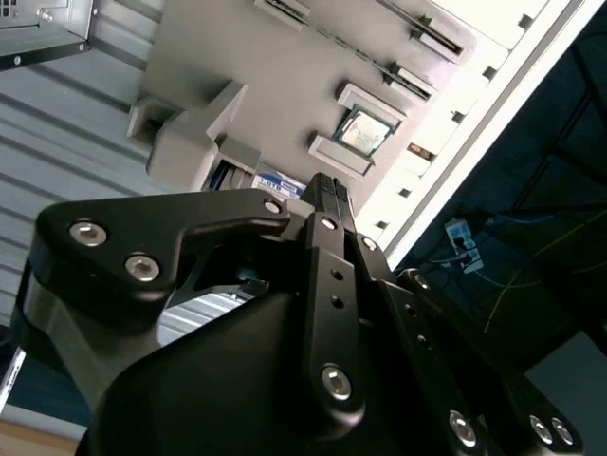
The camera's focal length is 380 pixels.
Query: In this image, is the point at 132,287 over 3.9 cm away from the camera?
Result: yep
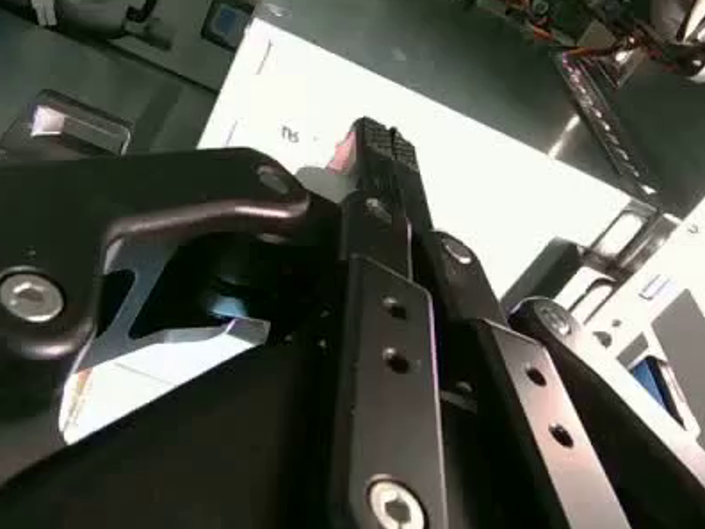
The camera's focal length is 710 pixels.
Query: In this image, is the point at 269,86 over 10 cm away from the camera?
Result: yep
